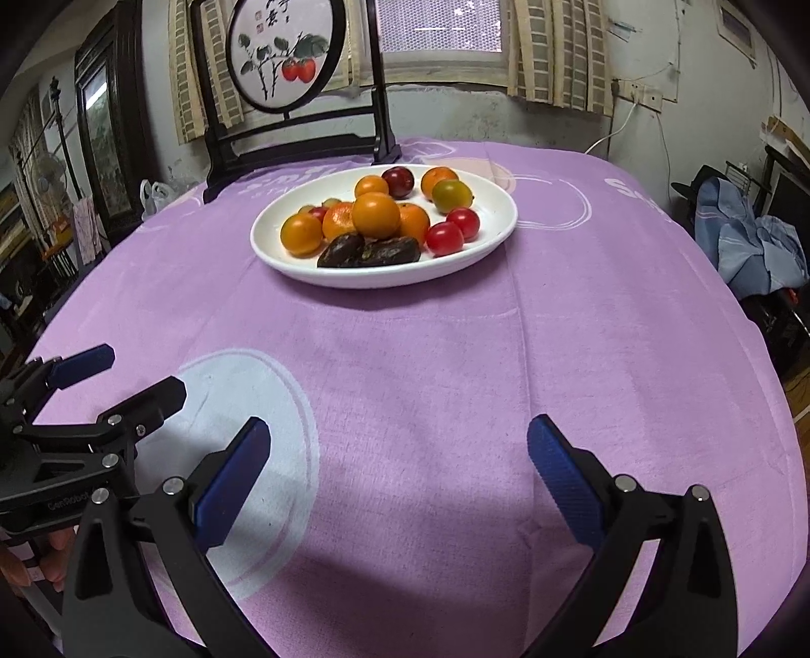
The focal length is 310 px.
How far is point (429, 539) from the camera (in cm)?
11.4
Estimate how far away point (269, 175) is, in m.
0.490
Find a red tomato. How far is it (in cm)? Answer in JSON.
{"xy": [465, 218], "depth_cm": 24.9}
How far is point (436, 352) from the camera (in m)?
0.189
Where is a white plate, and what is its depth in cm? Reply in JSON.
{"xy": [496, 209], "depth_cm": 28.7}
